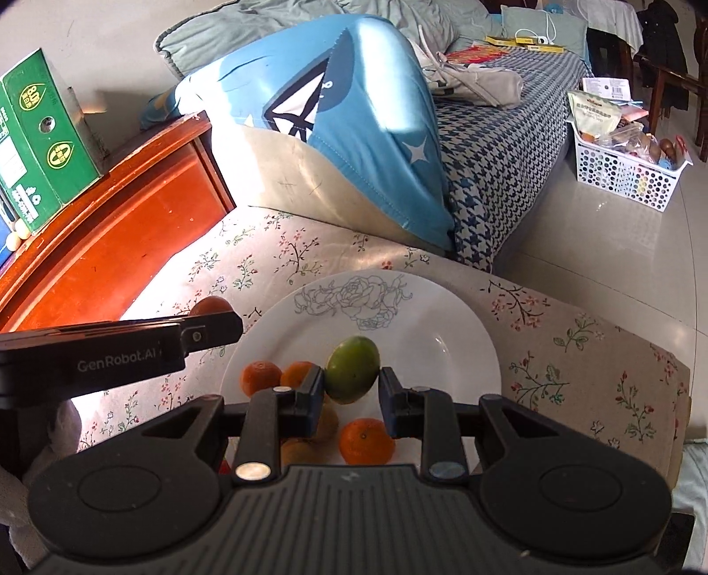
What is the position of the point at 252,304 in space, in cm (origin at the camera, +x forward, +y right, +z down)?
(31.7, -9.6, 0.8)

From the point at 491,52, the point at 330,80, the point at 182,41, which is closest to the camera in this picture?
the point at 330,80

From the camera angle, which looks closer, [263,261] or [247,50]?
[247,50]

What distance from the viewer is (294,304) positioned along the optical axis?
0.281 meters

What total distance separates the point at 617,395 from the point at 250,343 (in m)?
0.288

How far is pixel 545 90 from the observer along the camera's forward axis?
0.589 metres

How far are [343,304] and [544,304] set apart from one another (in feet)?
0.540

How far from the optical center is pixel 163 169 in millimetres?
365

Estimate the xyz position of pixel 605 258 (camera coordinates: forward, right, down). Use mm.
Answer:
(667, 671, -101)

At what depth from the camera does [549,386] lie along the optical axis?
0.188 meters

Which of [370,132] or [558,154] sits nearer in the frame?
[370,132]

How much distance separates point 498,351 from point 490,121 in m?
0.386

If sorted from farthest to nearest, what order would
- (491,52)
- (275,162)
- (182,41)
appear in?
(491,52) → (182,41) → (275,162)

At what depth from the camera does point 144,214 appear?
0.367 meters

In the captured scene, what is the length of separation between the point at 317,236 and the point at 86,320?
33.5cm

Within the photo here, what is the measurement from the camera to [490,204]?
37.9 cm

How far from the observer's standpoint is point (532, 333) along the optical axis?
8.47 inches

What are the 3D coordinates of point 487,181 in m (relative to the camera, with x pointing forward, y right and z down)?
(0.391, 0.183, -0.153)

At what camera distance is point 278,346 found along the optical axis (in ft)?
0.861

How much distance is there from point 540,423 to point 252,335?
0.239 metres

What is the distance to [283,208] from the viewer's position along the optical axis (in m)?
0.404

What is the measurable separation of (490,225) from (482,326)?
19.5 centimetres

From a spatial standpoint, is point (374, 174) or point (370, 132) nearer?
point (370, 132)
